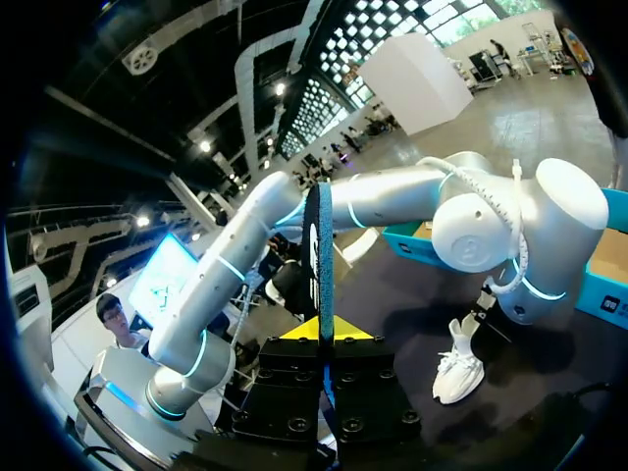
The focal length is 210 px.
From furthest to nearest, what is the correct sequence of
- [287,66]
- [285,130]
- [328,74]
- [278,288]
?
1. [285,130]
2. [328,74]
3. [287,66]
4. [278,288]

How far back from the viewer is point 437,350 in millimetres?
448

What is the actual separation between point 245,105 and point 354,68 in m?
3.786

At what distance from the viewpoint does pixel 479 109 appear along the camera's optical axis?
3287 mm

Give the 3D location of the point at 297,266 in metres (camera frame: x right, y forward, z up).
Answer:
(-0.266, 1.817, -0.224)

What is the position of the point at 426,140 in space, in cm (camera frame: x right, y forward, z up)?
(240.1, 419.3, 244.7)

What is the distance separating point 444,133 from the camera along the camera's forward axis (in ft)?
12.266

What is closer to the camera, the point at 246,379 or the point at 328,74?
the point at 246,379

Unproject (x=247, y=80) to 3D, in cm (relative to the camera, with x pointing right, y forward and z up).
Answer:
(-229.5, 427.0, 460.3)

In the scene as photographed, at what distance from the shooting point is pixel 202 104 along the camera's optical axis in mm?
4004

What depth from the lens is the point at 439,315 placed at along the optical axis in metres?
0.530

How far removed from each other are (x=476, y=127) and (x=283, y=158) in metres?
6.690

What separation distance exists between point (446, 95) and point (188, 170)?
8370 mm

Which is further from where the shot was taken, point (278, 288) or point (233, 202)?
point (233, 202)

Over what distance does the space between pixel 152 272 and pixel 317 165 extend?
273.63 inches

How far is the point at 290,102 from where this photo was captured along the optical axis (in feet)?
22.265

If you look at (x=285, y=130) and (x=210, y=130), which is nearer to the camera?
(x=210, y=130)

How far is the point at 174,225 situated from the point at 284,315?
5.829 m

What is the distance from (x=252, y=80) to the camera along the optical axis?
440.1cm

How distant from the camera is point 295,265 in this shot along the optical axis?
5.964 ft

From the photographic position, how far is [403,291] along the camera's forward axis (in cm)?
71.3

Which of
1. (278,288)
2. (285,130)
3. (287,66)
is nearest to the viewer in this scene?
(278,288)

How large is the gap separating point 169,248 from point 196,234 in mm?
5487
